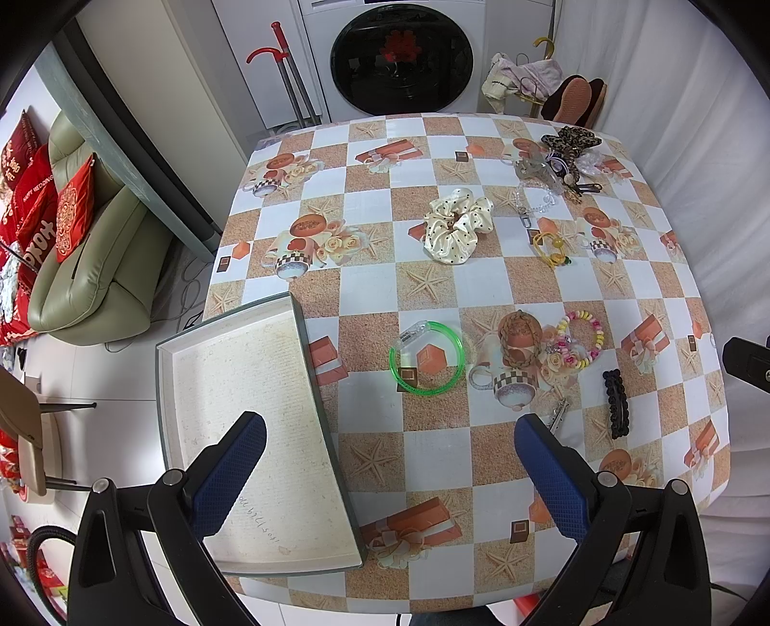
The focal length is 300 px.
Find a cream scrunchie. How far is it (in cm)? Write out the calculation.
Location: (455, 216)
Endpoints: (430, 202), (477, 243)
Apparent size = √((477 − 430)² + (243 − 202)²) = 62 px
Actual size ≈ 7.1 cm
Depth = focal length × actual size / apparent size = 300 × 7.1 / 62 = 34.4 cm
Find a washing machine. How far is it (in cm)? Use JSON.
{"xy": [415, 77], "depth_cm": 74.4}
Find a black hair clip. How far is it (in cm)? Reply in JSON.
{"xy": [616, 392], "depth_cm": 25.9}
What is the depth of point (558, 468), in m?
0.071
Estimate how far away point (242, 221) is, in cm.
39.3
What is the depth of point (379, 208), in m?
0.374
